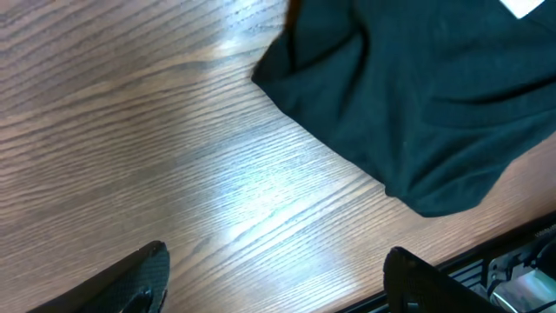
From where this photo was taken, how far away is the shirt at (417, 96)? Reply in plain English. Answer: As far as I can tell, the shirt at (417, 96) is 263 millimeters from the camera.
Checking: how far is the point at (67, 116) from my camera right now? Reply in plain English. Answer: The estimated depth of the point at (67, 116) from the camera is 202 millimeters.
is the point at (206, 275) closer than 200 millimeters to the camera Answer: No.
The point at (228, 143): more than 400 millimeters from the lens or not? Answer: No.
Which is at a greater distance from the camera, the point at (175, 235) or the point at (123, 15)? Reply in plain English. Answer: Between the point at (175, 235) and the point at (123, 15), the greater distance from the camera belongs to the point at (175, 235).
